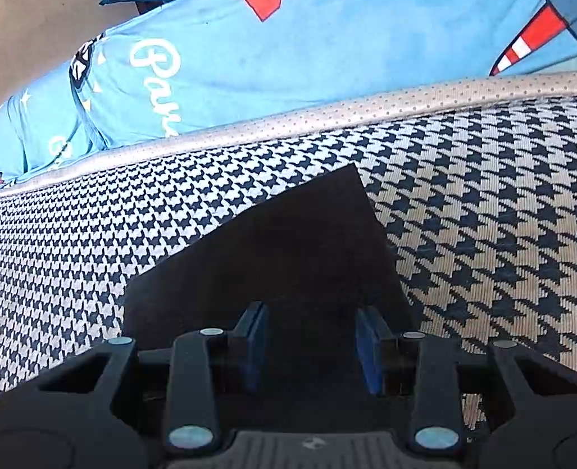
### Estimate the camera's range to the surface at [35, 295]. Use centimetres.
42.5

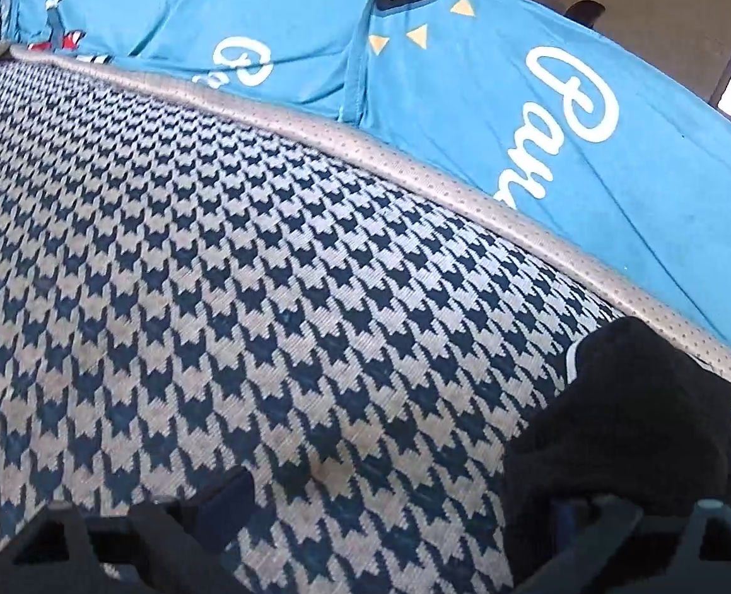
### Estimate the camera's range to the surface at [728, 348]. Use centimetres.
29.9

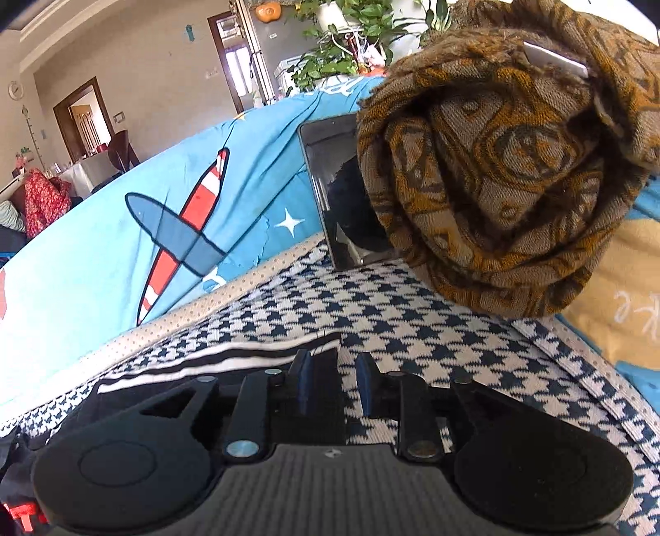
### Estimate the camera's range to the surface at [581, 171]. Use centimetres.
9.3

